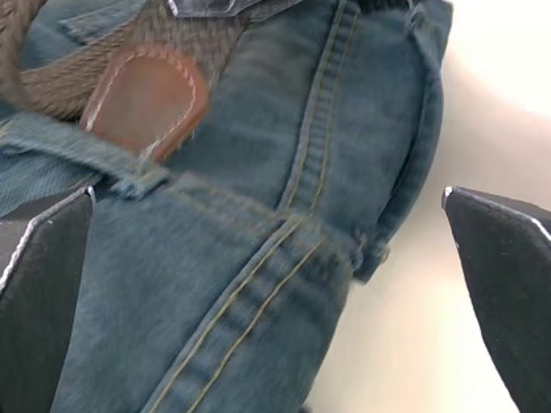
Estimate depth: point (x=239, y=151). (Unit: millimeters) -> I'd estimate 177 millimeters.
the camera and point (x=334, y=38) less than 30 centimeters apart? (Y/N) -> Y
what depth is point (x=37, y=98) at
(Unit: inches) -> The depth is 6.1 inches.
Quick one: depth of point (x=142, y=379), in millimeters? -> It's 117 millimeters away.
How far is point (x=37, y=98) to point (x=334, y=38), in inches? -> Estimated: 5.6 inches.
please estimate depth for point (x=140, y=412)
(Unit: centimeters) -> Close to 11.3 centimeters.
